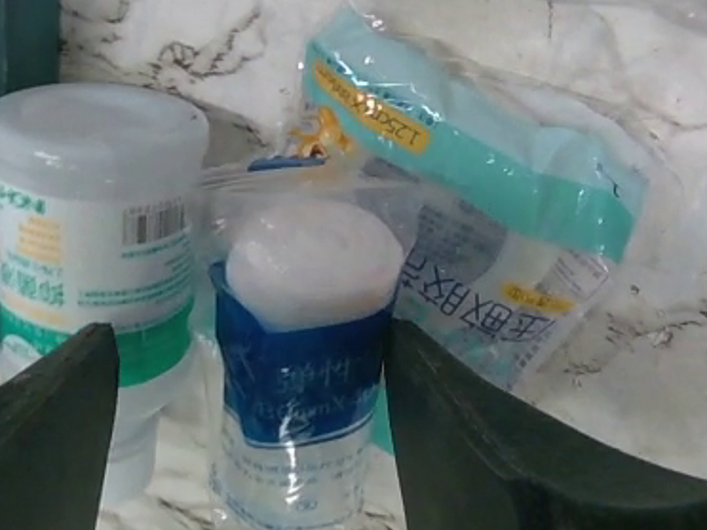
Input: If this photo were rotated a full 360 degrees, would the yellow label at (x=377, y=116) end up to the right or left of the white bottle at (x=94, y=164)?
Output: right
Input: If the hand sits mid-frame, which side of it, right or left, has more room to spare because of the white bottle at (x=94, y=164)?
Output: right
